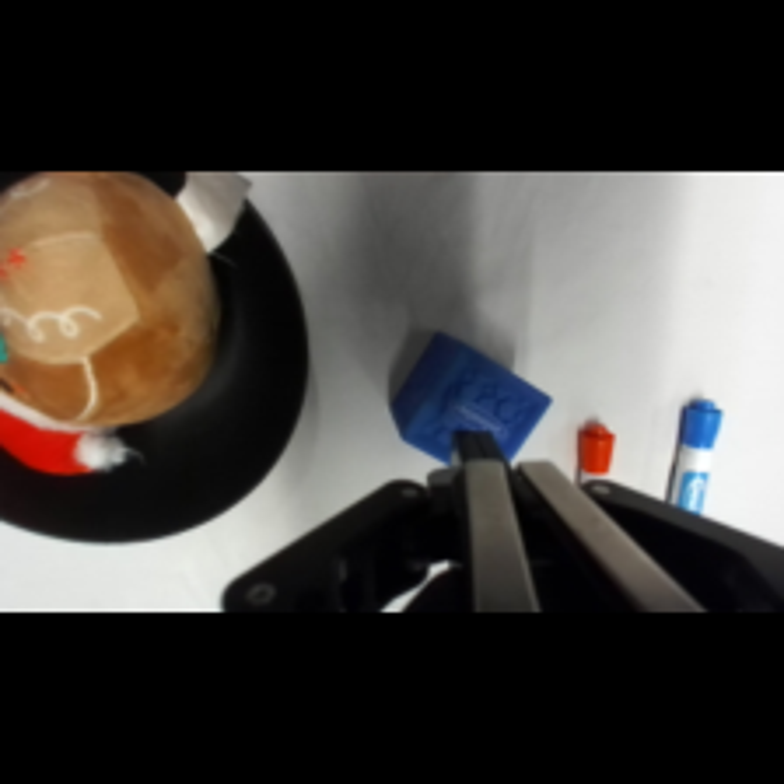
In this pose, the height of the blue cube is 5.2 centimetres.
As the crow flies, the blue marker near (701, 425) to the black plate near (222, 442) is 29.0 centimetres.
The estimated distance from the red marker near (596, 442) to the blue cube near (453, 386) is 11.9 centimetres.
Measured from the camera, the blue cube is 20.5 centimetres away.
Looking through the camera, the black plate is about 22.8 centimetres away.
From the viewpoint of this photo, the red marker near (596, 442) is 26.4 centimetres away.
